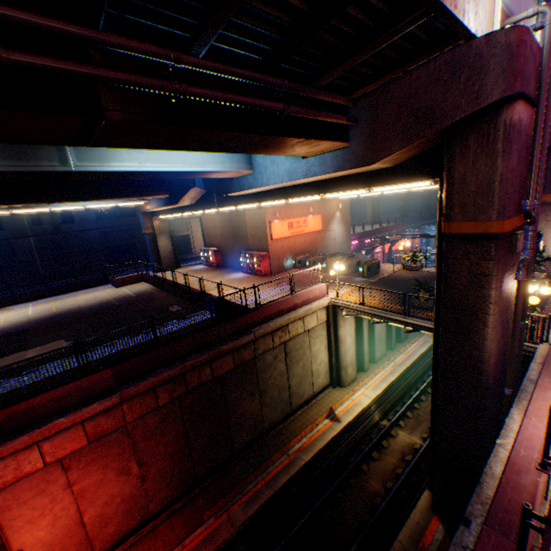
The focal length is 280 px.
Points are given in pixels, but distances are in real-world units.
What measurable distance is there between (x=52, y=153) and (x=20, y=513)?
443 inches

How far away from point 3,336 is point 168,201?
13625 mm

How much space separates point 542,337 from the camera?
10383 mm

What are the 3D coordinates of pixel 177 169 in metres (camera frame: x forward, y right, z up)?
(10.97, -3.89, 4.23)

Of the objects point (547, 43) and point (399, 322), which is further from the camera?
point (399, 322)

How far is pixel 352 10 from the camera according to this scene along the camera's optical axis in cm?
536

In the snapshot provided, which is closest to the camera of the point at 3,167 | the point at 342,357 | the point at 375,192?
the point at 3,167

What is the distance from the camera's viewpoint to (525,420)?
5977mm

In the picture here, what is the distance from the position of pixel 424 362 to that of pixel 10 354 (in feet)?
86.9

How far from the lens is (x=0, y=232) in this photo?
30.7 metres

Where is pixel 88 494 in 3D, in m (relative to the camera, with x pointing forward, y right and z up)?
(9.81, -6.67, -7.80)

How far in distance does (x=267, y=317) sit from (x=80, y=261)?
3444 cm

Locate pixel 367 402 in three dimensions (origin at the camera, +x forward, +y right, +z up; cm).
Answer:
(1686, 561, -777)

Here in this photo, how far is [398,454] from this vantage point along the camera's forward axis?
14641mm

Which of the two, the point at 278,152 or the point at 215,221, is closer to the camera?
the point at 278,152

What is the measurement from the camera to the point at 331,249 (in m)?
30.0

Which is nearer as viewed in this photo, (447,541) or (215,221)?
(447,541)

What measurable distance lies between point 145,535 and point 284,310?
11.1 meters

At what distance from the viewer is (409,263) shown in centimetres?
2188

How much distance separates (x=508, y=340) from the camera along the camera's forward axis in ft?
31.3

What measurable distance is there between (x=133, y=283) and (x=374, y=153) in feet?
84.1

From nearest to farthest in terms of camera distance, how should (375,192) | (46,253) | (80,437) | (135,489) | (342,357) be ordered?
(80,437) < (135,489) < (342,357) < (375,192) < (46,253)

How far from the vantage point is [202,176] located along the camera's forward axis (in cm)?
1330
